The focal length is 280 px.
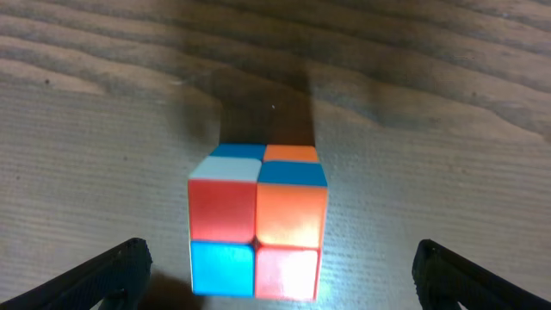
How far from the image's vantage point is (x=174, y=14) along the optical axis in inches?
5.02

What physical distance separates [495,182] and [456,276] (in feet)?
0.33

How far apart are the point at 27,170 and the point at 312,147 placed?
0.508 feet

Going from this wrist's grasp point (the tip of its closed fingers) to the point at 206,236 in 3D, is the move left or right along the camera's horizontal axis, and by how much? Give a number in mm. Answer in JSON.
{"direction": "left", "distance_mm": 25}

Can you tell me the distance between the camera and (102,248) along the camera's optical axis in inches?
6.44

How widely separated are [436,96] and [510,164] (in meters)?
0.05

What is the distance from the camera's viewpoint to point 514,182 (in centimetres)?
14.4

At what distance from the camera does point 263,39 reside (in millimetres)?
129

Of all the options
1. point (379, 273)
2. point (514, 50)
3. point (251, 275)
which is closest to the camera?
point (251, 275)

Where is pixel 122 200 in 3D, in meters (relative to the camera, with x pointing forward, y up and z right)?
(0.154, -0.025, -0.086)

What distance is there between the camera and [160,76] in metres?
0.14

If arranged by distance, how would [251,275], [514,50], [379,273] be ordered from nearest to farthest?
[251,275], [514,50], [379,273]

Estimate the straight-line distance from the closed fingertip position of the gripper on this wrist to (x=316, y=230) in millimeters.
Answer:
17

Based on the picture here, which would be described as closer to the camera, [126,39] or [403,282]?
[126,39]

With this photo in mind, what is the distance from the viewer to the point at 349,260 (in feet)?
0.53

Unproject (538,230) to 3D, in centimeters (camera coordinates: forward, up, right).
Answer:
(15.1, -4.1, 14.2)

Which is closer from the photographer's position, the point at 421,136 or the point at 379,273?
the point at 421,136

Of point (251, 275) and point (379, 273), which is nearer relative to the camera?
point (251, 275)

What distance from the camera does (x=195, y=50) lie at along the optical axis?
131 millimetres

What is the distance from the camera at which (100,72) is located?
13.6 centimetres

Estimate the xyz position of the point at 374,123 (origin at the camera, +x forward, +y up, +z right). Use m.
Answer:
(0.138, 0.016, 0.048)

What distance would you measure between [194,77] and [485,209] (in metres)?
0.17

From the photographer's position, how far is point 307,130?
0.460 feet

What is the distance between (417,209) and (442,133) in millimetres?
42

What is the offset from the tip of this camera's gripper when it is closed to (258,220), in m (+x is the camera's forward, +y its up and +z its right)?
(0.003, 0.011, -0.006)

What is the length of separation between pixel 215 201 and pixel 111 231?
10.2 cm

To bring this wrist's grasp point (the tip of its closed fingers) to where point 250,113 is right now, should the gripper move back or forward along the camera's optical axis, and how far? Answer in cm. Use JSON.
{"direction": "forward", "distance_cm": 4.3}
